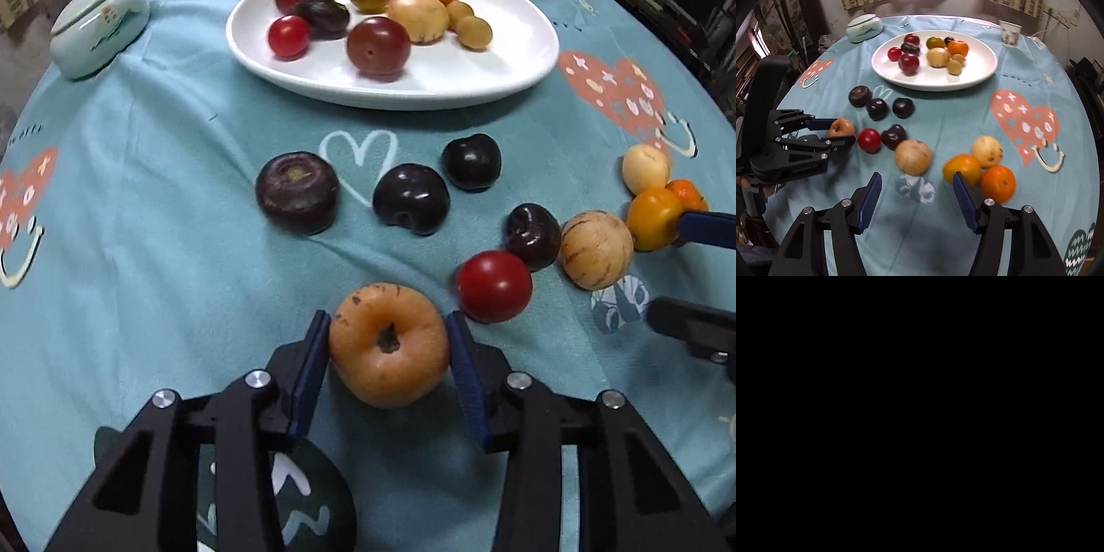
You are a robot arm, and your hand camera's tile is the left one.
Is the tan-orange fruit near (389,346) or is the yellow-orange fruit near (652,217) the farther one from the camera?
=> yellow-orange fruit
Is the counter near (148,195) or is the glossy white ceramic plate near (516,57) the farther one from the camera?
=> glossy white ceramic plate
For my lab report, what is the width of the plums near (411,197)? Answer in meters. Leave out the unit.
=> 0.035
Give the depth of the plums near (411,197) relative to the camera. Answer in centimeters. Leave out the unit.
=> 14.1
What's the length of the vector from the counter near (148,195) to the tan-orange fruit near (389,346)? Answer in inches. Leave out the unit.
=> 6.3
